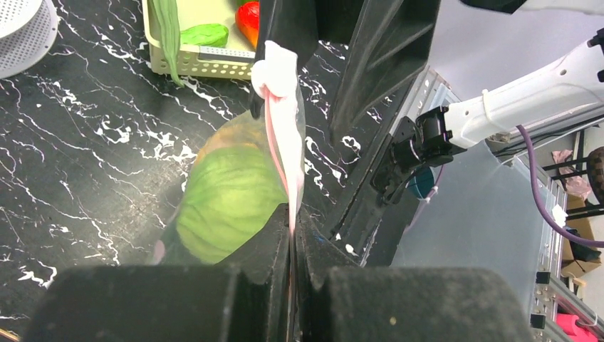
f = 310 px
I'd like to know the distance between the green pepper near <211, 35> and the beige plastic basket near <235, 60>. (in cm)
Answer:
About 7.0 cm
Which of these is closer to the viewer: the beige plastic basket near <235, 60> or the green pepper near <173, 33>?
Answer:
The green pepper
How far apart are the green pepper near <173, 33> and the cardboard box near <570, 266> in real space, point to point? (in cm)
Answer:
About 236.1 cm
